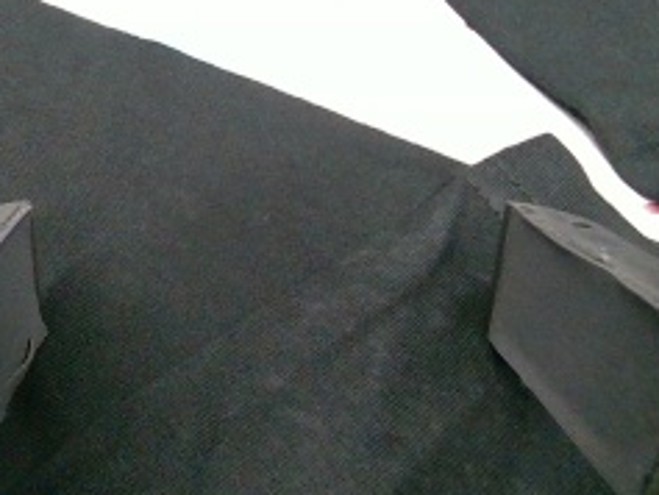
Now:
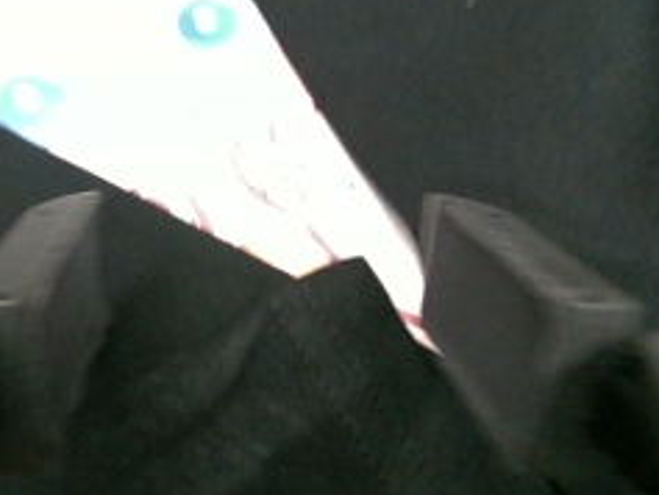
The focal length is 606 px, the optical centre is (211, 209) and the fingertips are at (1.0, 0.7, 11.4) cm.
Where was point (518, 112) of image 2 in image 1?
out of view
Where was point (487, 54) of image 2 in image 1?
out of view
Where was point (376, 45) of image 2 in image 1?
out of view
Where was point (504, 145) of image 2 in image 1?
out of view
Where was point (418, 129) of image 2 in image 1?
[572, 37]
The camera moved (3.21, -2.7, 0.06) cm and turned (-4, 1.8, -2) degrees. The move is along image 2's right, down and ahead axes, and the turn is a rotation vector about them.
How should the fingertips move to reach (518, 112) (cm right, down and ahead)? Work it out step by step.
Match in image 1: out of view, so can't triangulate
Depth by eye ≈ 13.5 cm
Right of the camera = (x - centre x) · depth / focal length = (518 - 211) · 13.5 / 606 = 6.8 cm
Down from the camera = (y - centre y) · depth / focal length = (112 - 209) · 13.5 / 606 = -2.2 cm
From the fingertips = (right, down, depth) - fingertips = (6.8, -2.2, 13.5) - (1.0, 0.7, 11.4) = (5.8, -2.9, 2.1) cm
Between the fingers? no
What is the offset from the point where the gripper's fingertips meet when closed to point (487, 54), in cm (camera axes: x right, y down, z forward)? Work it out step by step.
Match in image 1: out of view, so can't triangulate
Depth by eye ≈ 14.2 cm
Right of the camera = (x - centre x) · depth / focal length = (487 - 211) · 14.2 / 606 = 6.5 cm
Down from the camera = (y - centre y) · depth / focal length = (54 - 209) · 14.2 / 606 = -3.6 cm
From the fingertips = (right, down, depth) - fingertips = (6.5, -3.6, 14.2) - (1.0, 0.7, 11.4) = (5.5, -4.3, 2.8) cm
Between the fingers? no
